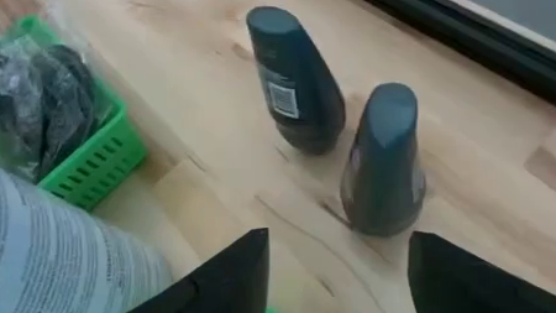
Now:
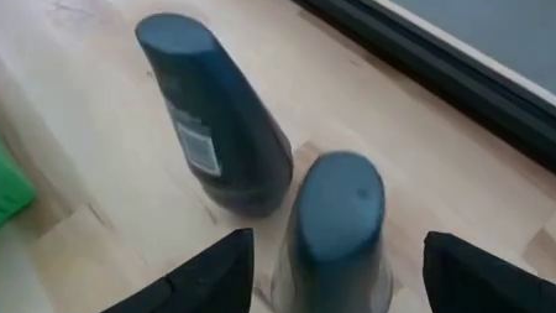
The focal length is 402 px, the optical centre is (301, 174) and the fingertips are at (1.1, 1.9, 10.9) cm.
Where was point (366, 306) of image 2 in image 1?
[409, 185]
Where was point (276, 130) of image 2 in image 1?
[335, 83]
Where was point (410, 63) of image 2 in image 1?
[429, 24]
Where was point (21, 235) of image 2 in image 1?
[143, 182]
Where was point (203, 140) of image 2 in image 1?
[288, 91]
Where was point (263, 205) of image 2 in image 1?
[325, 143]
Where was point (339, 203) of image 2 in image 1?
[392, 111]
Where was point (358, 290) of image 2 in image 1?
[403, 169]
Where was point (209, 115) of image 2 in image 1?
[295, 73]
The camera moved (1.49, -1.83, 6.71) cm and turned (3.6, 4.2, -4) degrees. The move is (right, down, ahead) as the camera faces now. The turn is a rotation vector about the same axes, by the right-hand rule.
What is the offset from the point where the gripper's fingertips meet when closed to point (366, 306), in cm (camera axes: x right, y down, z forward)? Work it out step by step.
Match in image 1: (409, 185)
Lens distortion: small
Corrected for the turn = (409, 185) rotated by (-3.6, -4.2, 4) degrees = (376, 216)
Disparity in y = 216 − 306 = -90 px
Pixels from centre = 216 − 174 = 42 px
Depth = (focal length × move down − pixels from centre × move ahead) / disparity = (402 × (-1.83) − 42 × 6.71) / (-90) = (-735.66 − 281.82) / (-90) = -1017.48 / (-90) = 11.3 cm
Right of the camera = (x − centre x) × depth / focal length = (366 − 301) × 11.3 / 402 = 1.8 cm
Down from the camera = (y − centre y) × depth / focal length = (306 − 174) × 11.3 / 402 = 3.7 cm
Offset = (right, down, depth) − fingertips = (1.8, 3.7, 11.3) − (1.1, 1.9, 10.9) = (0.7, 1.8, 0.4) cm
Would the fingertips close on that exact spot? no
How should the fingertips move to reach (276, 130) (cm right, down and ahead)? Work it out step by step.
Match in image 1: (335, 83)
Lens distortion: small
Corrected for the turn = (335, 83) rotated by (-3.6, -4.2, 4) degrees = (311, 111)
Disparity in x = 311 − 276 = 35 px
Pixels from centre = 311 − 301 = 10 px
Depth = (focal length × move right − pixels from centre × move ahead) / disparity = (402 × 1.49 − 10 × 6.71) / 35 = (598.98 − 67.1) / 35 = 531.88 / 35 = 15.2 cm
Right of the camera = (x − centre x) × depth / focal length = (276 − 301) × 15.2 / 402 = -0.9 cm
Down from the camera = (y − centre y) × depth / focal length = (130 − 174) × 15.2 / 402 = -1.7 cm
Offset = (right, down, depth) − fingertips = (-0.9, -1.7, 15.2) − (1.1, 1.9, 10.9) = (-2.0, -3.6, 4.3) cm
Would the fingertips close on that exact spot? no
